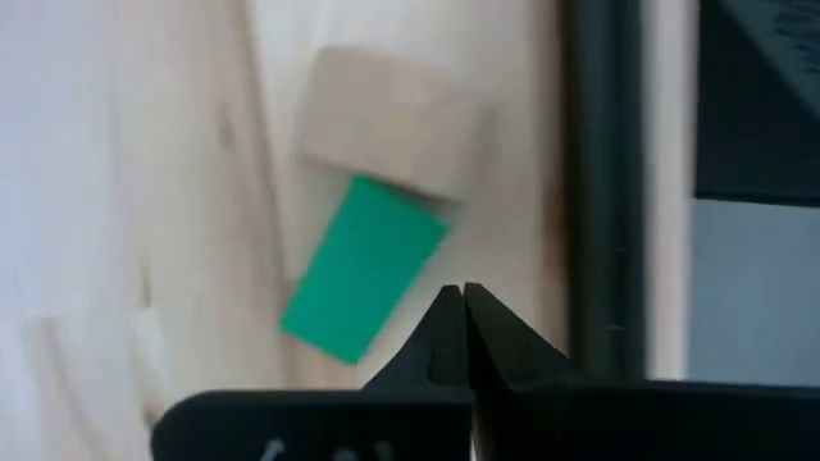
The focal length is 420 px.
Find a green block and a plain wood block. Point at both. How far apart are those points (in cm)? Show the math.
Green block: at (386, 232), depth ≈ 12.2 cm
Plain wood block: at (356, 135), depth ≈ 11.9 cm
Offset across the image ≈ 2.9 cm
Depth offset = 12.2 - 11.9 = 0.3 cm
Total distance = √(offset across the image² + depth offset²) = √(2.9² + 0.3²) = 2.9 cm
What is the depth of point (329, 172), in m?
0.129
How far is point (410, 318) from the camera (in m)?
0.136
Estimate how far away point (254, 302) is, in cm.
13.3
